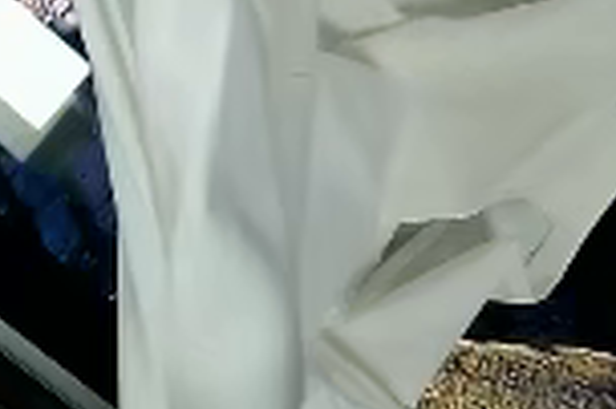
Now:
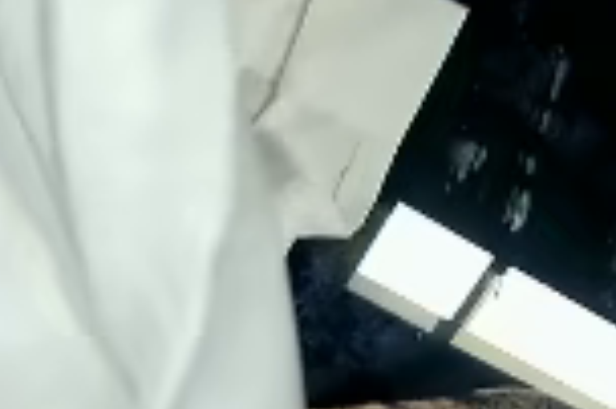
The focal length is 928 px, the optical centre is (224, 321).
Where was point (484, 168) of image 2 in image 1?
out of view
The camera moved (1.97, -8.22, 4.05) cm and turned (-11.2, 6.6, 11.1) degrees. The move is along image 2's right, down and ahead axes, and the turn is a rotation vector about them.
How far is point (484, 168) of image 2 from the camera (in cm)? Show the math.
In image 1: out of view, so can't triangulate
Estimated depth ≈ 38.2 cm
